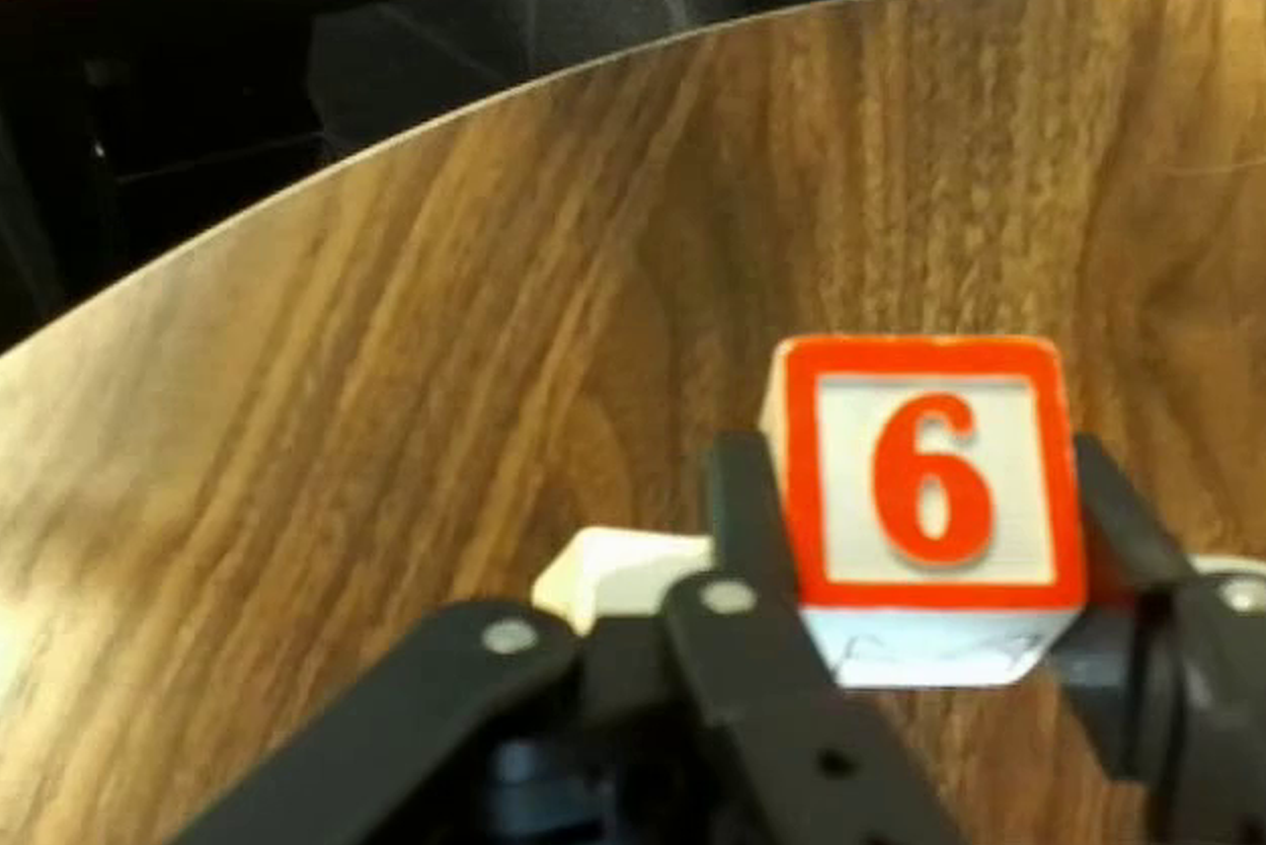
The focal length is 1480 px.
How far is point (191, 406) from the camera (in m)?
0.210
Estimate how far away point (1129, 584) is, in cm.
13.6
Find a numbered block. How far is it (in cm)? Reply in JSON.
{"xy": [916, 422], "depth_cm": 15.2}
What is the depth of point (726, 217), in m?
0.249
